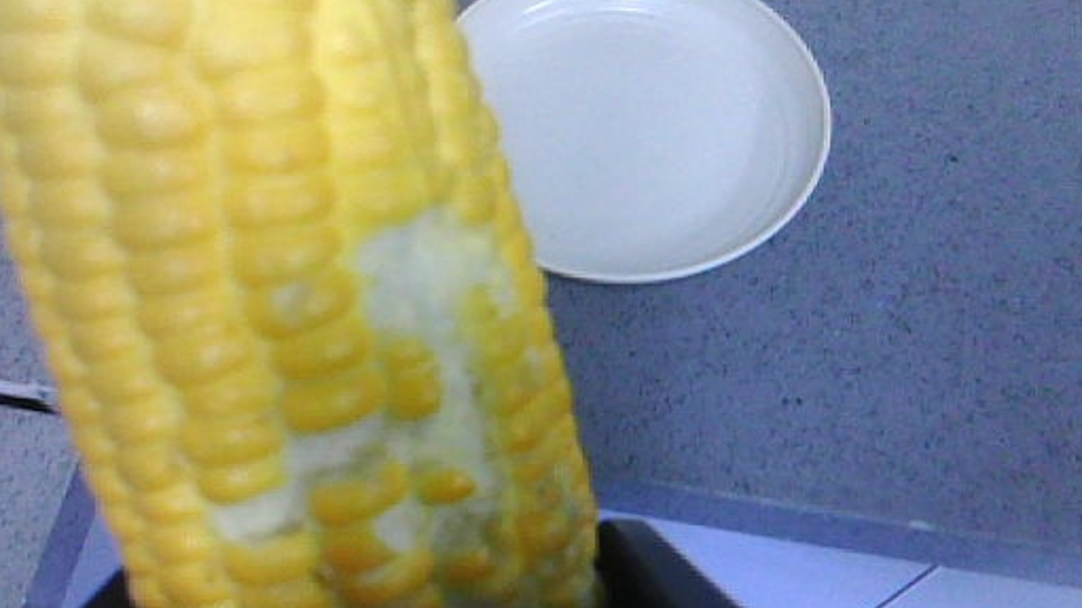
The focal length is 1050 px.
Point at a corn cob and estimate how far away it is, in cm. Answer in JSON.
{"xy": [269, 242], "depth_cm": 8.3}
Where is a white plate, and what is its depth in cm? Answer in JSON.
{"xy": [663, 109], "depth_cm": 54.2}
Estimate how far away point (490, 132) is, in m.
0.096
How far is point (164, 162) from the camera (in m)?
0.080
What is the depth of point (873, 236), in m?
0.503
